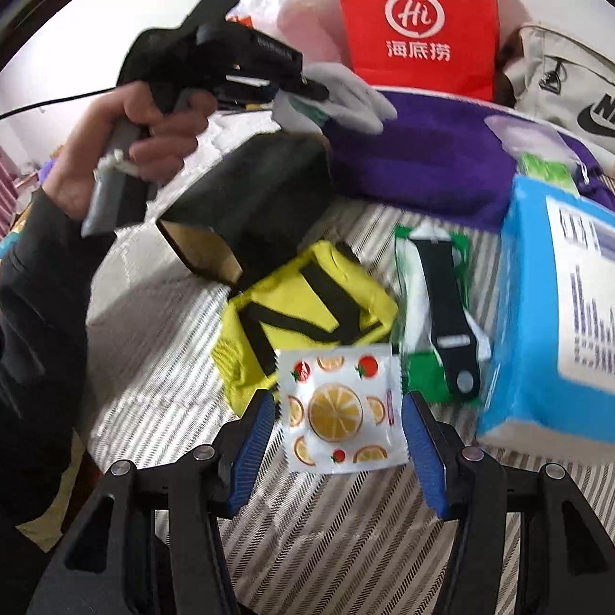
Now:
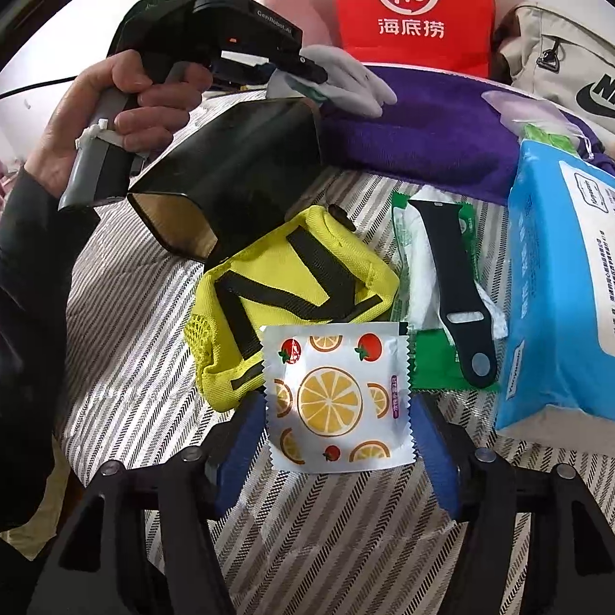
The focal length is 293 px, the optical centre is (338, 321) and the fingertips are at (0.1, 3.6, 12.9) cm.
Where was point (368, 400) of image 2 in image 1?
[367, 411]
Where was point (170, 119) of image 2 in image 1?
[180, 147]
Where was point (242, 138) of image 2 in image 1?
[260, 177]
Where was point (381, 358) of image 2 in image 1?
[377, 375]
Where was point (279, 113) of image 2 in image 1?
[292, 151]
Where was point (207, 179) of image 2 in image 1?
[230, 215]
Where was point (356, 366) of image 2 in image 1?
[357, 382]
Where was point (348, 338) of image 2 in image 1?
[349, 359]
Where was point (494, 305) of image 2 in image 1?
[481, 330]
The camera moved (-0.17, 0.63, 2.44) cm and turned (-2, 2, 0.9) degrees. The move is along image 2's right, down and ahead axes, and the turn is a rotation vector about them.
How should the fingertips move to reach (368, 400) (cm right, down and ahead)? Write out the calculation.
In image 1: (367, 411)
Lens distortion: too large to triangulate
Depth ≈ 11.1 cm
Right of the camera = (x - centre x) × depth / focal length = (368 - 338) × 11.1 / 293 = 1.1 cm
Down from the camera = (y - centre y) × depth / focal length = (400 - 321) × 11.1 / 293 = 3.0 cm
Offset = (right, down, depth) - fingertips = (1.1, 3.0, 11.1) - (0.1, 3.6, 12.9) = (1.0, -0.6, -1.8) cm
If I closed now, would that point be between the fingertips? yes
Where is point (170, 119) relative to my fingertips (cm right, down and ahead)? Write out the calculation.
In image 1: (180, 147)
Lens distortion: too large to triangulate
Depth ≈ 12.0 cm
Right of the camera ≈ -9.9 cm
Down from the camera ≈ -11.9 cm
Offset = (right, down, depth) - fingertips = (-9.9, -11.9, 12.0) - (0.1, 3.6, 12.9) = (-10.0, -15.5, -0.9) cm
If I closed now, would that point be between the fingertips? no
